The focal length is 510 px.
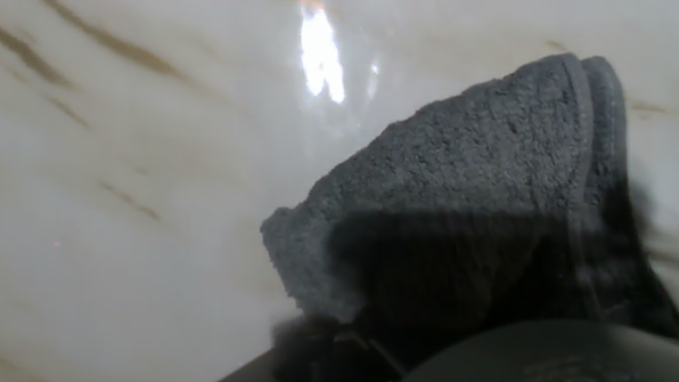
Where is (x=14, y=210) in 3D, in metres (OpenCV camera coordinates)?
(-0.146, 0.009, 0.232)

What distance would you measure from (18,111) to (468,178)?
194 millimetres

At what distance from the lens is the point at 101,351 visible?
240mm

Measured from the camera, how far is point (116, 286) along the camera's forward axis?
23.6 cm

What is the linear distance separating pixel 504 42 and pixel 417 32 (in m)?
0.037

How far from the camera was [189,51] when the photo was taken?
22.2 cm

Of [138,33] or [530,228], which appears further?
[138,33]

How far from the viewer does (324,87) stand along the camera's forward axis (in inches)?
8.76

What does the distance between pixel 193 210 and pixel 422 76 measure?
11.6 cm

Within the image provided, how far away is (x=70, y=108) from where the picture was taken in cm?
22.6

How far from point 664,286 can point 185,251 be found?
21.4 centimetres

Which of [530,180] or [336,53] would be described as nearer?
[530,180]

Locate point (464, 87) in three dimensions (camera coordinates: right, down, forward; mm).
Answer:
(53, -44, 221)

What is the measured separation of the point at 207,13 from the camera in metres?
0.220

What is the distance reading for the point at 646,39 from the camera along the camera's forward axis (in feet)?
0.714

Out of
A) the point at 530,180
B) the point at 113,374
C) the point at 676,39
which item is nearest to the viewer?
the point at 530,180

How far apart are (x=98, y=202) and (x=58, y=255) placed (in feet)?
0.104

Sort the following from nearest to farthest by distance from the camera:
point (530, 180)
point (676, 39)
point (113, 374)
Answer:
point (530, 180) < point (676, 39) < point (113, 374)

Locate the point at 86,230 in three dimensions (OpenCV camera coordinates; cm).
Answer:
(-11.4, 1.8, 23.3)

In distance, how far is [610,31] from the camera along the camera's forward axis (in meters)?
0.218

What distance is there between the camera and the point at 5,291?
23.7 centimetres
